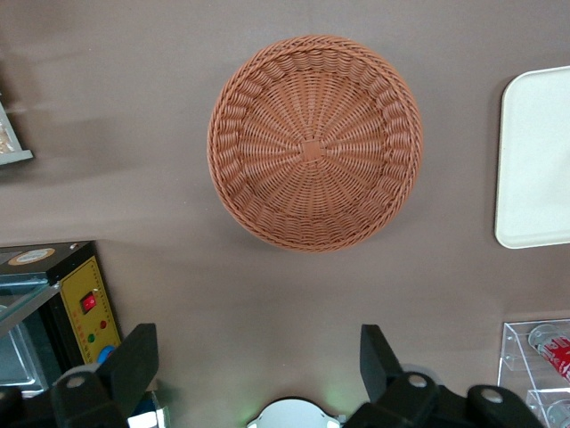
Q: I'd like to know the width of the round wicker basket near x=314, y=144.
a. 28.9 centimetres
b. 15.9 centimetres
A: a
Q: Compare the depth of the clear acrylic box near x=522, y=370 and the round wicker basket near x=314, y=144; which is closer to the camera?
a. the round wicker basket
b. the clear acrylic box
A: a
